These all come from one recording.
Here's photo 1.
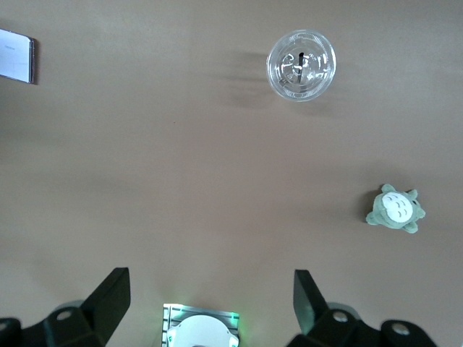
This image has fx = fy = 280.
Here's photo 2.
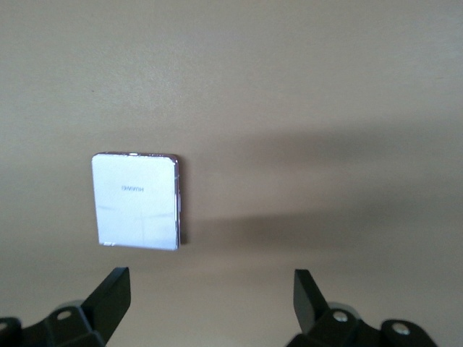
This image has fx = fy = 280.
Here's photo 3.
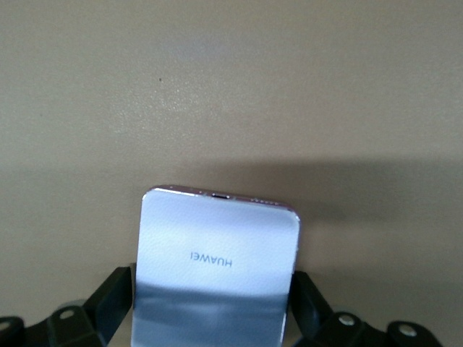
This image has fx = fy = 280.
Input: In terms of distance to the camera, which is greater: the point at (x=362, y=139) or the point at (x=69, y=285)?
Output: The point at (x=69, y=285)
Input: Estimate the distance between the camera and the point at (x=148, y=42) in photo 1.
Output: 53.5 cm
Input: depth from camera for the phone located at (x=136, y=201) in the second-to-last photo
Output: 24.1 cm
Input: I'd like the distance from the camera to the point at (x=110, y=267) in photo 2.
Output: 27.6 cm
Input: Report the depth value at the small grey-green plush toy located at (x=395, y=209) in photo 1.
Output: 54.4 cm
